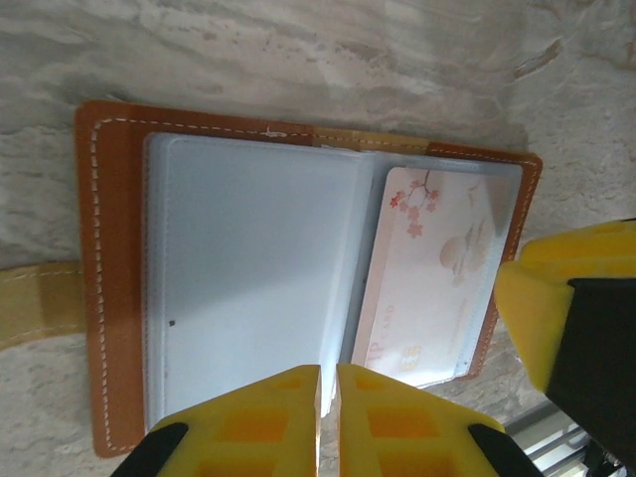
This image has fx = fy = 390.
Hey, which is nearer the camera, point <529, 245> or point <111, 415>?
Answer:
point <111, 415>
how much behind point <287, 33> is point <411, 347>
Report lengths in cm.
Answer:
4.9
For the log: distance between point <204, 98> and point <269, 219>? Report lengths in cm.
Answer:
3.6
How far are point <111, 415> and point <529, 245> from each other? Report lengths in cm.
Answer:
15.6
